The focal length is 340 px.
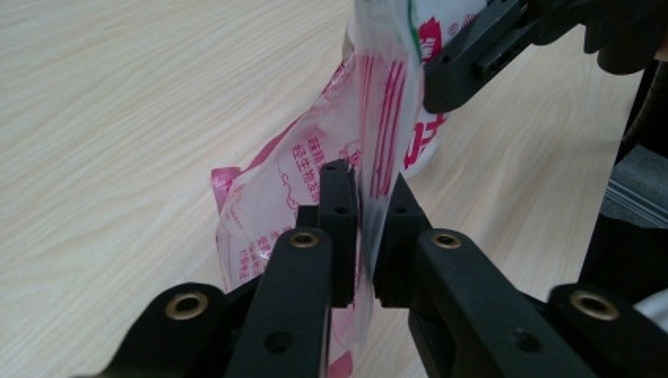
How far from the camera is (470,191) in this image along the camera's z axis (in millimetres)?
253

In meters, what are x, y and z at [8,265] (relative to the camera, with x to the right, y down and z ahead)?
(-0.177, 0.042, 0.185)

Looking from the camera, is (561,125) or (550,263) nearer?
(550,263)

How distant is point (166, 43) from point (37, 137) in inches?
5.31

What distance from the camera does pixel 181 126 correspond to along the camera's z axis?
0.256 meters

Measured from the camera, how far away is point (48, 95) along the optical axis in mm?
259

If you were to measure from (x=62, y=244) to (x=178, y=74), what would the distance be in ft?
0.531

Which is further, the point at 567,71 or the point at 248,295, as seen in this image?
the point at 567,71

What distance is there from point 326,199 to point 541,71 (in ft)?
1.216

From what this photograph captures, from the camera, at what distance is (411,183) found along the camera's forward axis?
250 mm

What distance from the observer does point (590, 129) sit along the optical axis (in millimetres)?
312

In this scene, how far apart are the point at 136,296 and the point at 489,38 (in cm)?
21.3

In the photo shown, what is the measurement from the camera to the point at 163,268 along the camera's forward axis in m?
0.194

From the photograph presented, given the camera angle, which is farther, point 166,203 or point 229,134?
point 229,134

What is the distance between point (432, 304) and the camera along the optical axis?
0.229 ft

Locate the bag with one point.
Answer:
[378,118]

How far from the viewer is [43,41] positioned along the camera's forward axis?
294mm

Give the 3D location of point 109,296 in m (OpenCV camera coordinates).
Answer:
(-0.121, 0.058, 0.182)
